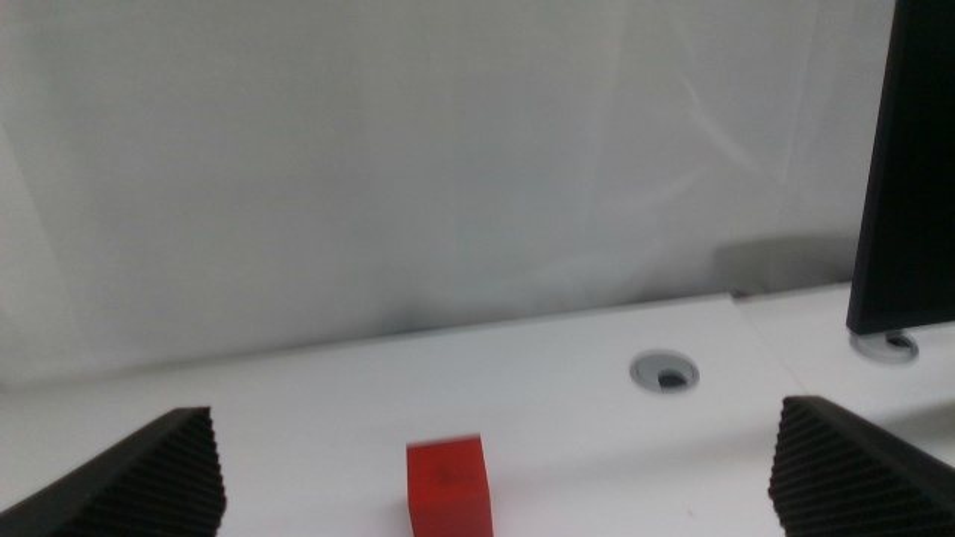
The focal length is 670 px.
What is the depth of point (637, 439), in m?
0.505
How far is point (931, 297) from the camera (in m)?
0.444
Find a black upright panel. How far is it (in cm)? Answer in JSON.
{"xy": [912, 164], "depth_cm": 39.8}
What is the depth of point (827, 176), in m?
0.666
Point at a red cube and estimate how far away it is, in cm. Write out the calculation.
Pixel: (449, 485)
Endpoints: (408, 494), (488, 484)
Size in the image = √((488 - 408)² + (494 - 484)²) = 81 px
True size ≈ 4.9 cm
Depth = focal length · true size / size in the image = 670 · 4.9 / 81 = 40.5 cm
